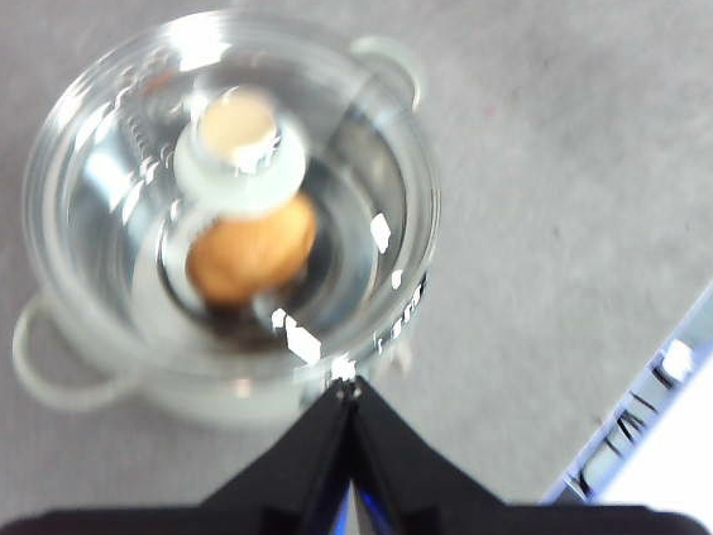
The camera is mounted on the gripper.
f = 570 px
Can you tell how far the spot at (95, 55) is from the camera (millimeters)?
Looks like 536 mm.
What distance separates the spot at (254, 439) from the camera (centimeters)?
Its depth is about 42.8 cm.
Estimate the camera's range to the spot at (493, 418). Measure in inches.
That's 17.8 in.
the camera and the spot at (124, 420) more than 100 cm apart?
No
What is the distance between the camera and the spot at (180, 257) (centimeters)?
43.1 cm or so.
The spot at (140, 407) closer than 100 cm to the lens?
Yes
